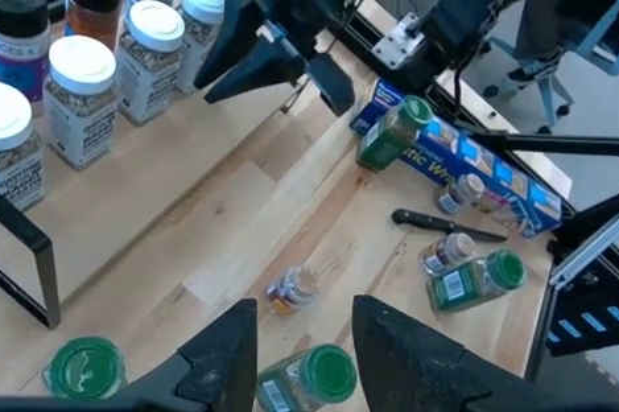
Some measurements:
Question: Set the gripper width for the white-capped jar seen at (81, 90): how wide is it? [centimetres]
Answer: 5.2 centimetres

Question: Give me the longest visible dimension of the white-capped jar seen at (81, 90). [centimetres]
Answer: About 11.1 centimetres.

